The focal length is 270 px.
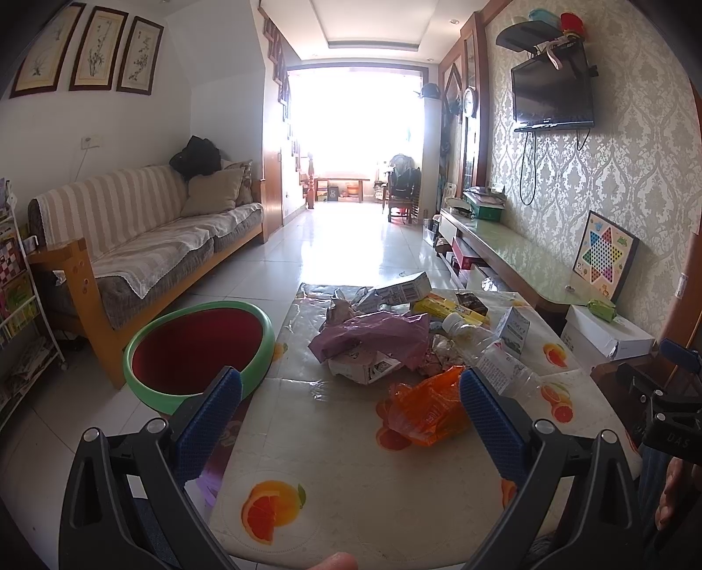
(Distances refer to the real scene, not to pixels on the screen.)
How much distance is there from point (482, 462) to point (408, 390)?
0.125 meters

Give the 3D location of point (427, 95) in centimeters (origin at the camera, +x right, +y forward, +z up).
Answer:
(91.5, 251.8, 242.5)

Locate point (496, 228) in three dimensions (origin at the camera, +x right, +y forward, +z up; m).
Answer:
(0.929, 1.518, 0.431)

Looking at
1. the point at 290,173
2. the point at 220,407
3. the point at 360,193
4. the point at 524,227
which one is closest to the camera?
the point at 220,407

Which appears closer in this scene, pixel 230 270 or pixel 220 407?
pixel 220 407

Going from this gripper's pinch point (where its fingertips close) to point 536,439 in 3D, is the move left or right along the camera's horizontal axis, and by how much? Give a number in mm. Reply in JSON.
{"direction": "right", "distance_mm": 56}

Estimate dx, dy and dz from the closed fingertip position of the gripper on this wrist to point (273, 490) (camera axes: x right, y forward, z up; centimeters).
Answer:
(-7.4, 6.9, -15.1)

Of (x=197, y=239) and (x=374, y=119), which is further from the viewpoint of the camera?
(x=374, y=119)

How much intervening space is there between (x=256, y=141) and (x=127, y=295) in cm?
188.7

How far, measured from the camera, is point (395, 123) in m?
3.606

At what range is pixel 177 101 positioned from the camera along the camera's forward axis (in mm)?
1624

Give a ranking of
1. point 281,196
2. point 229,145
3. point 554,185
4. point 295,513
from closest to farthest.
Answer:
point 295,513
point 554,185
point 229,145
point 281,196

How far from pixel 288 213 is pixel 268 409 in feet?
10.186

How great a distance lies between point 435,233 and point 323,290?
1.998 m

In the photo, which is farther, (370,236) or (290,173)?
(290,173)

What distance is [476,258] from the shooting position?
4.339 feet

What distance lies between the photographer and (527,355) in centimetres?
38.2

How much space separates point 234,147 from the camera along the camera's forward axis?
205.8cm

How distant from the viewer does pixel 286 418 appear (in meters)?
0.283

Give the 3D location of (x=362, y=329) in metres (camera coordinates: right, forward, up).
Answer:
(0.013, 0.318, -0.041)

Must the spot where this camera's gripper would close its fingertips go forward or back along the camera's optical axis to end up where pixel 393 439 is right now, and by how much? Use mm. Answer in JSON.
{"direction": "forward", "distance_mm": 132}

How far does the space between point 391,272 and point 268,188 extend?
1.498 meters

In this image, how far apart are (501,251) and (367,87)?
3.802 meters

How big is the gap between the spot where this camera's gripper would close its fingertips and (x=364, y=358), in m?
0.197

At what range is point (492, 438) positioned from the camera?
0.075 metres

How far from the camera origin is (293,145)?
9.982 ft

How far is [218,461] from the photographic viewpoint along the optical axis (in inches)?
8.56
